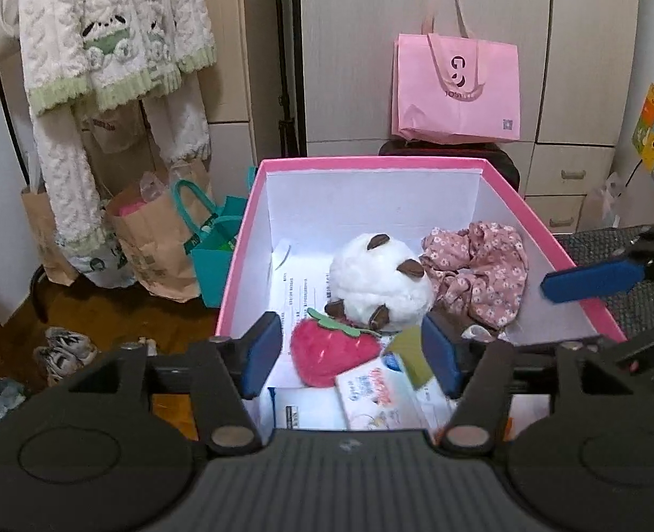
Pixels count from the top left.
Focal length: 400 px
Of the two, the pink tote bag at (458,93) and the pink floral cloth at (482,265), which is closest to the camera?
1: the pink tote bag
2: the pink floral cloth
2
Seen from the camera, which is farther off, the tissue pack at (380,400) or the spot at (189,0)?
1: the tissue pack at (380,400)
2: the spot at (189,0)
2
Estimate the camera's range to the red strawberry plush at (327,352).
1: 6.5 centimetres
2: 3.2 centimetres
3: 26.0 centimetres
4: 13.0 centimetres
3
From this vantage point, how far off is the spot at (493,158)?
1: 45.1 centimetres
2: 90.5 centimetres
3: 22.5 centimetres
2
